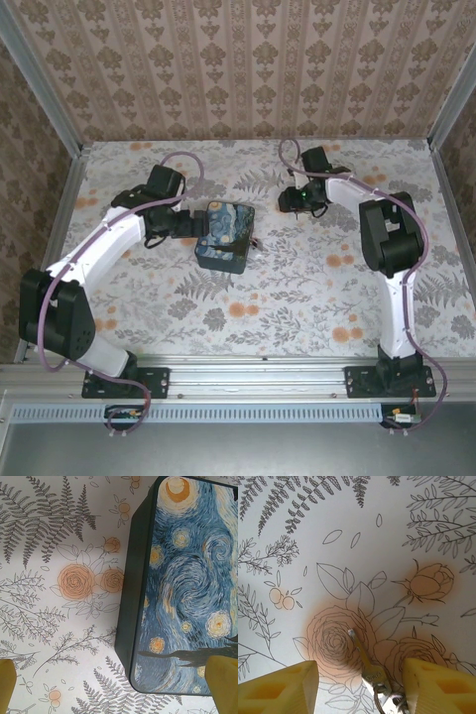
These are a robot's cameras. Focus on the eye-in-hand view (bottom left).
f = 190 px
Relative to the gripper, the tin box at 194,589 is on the right.
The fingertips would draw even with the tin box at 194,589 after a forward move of 7.0 centimetres.
